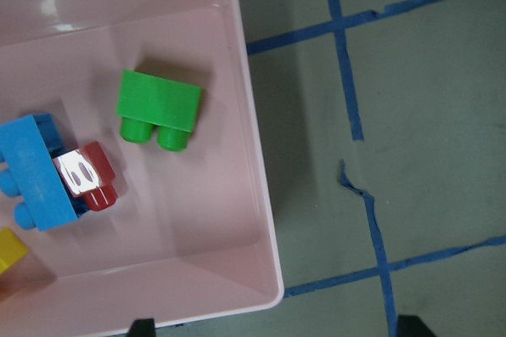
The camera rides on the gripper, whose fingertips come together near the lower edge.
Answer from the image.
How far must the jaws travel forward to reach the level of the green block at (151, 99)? 19.3 centimetres
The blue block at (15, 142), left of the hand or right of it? left
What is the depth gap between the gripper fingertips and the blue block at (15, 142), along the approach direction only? 19.3 centimetres
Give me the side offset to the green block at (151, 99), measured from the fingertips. left: 9.3 centimetres
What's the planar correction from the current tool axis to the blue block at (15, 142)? left: 21.2 centimetres and up: 7.4 centimetres
